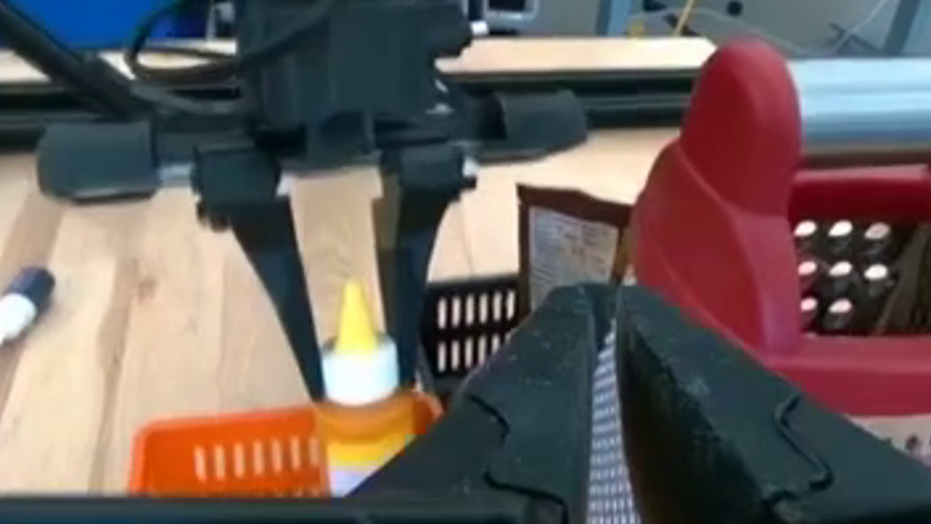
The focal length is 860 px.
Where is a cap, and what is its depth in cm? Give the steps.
Pixel: (361, 358)
Opposite edges: (361, 284), (361, 406)
Span in the image = 406 - 284 = 122 px
Physical span: about 4.3 cm
Distance = focal length * physical span / span in the image = 860 * 4.3 / 122 = 30.3 cm
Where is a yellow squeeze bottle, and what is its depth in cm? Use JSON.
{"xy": [366, 416], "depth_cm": 29.2}
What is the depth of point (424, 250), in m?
0.306
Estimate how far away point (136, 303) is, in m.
0.453
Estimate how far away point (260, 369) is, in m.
0.423
